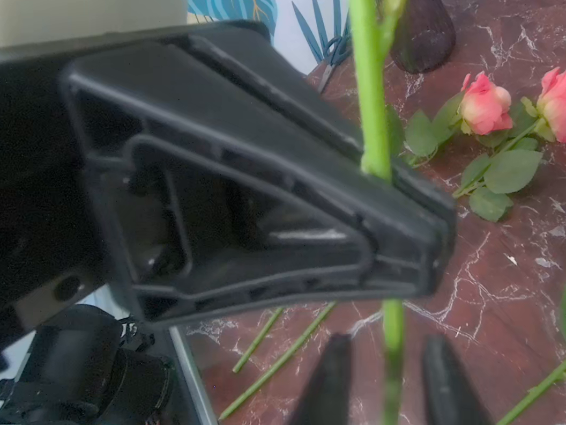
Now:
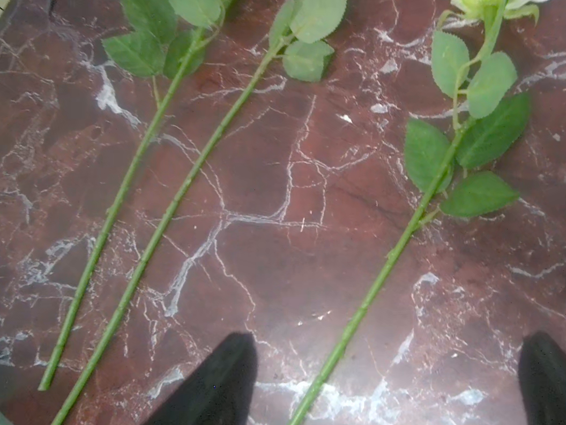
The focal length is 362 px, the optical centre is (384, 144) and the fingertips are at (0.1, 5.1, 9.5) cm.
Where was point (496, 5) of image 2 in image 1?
out of view
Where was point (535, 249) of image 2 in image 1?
out of view
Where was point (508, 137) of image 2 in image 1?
out of view
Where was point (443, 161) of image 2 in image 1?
out of view
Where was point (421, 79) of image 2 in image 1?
out of view
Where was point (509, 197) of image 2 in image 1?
out of view
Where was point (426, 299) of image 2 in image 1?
out of view
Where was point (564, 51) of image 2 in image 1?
out of view
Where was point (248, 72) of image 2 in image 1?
[440, 196]
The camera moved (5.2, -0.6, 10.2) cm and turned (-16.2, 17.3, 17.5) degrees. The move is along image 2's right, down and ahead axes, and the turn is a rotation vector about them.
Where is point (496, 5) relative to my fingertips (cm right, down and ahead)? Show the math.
Same point in image 1: out of view, so can't triangulate
Depth by eye ≈ 23.1 cm
Right of the camera ≈ 7.2 cm
Down from the camera ≈ -8.3 cm
From the fingertips = (right, down, depth) - fingertips = (7.2, -8.3, 23.1) - (0.1, 5.1, 9.5) = (7.1, -13.4, 13.6) cm
Between the fingers? no
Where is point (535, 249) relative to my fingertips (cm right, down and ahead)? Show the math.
Same point in image 1: out of view, so can't triangulate
Depth by eye ≈ 22.0 cm
Right of the camera ≈ 9.2 cm
Down from the camera ≈ 6.0 cm
From the fingertips = (right, down, depth) - fingertips = (9.2, 6.0, 22.0) - (0.1, 5.1, 9.5) = (9.1, 0.9, 12.5) cm
Between the fingers? no
